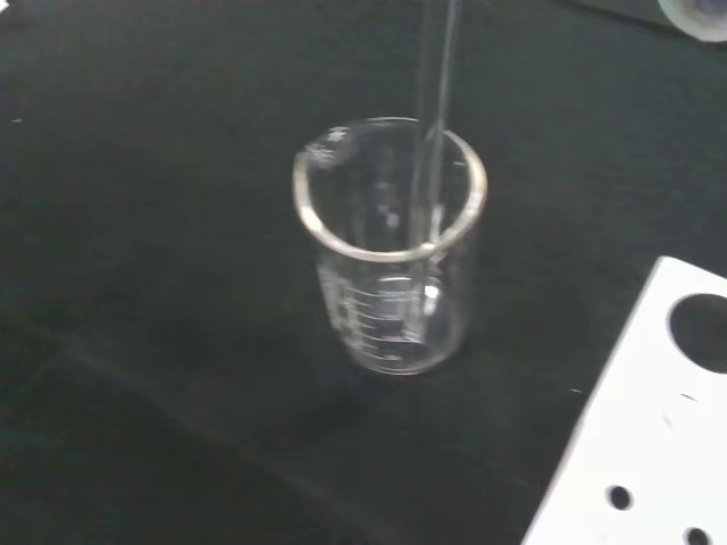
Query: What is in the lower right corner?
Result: It is a white panel with round holes in it.
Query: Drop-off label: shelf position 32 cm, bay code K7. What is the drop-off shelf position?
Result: The drop-off shelf position is 32 cm.
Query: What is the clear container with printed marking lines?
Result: It is a beaker.
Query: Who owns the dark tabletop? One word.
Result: Unknown
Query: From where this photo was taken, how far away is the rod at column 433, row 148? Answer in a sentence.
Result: The distance between the lens and the rod at column 433, row 148 is 27.0 centimeters.
